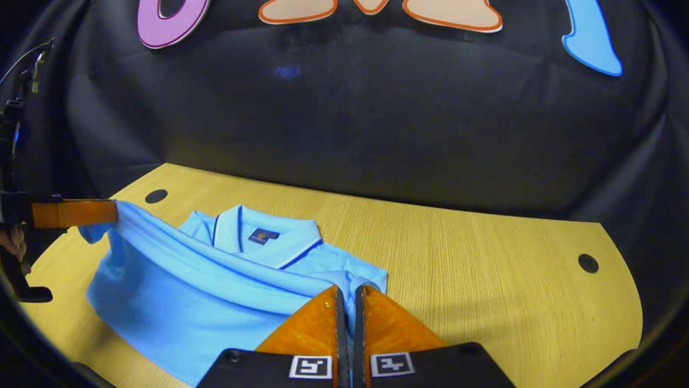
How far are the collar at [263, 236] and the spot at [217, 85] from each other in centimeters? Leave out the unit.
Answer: 30.1
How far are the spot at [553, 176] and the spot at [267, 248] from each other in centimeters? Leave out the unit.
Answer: 51.6
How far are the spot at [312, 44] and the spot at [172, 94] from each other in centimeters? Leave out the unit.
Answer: 31.0
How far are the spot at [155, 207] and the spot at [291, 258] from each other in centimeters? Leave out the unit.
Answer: 31.5
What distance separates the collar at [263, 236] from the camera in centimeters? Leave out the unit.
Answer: 35.6
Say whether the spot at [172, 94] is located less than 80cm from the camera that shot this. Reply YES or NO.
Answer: YES
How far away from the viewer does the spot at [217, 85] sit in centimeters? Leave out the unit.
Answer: 35.0
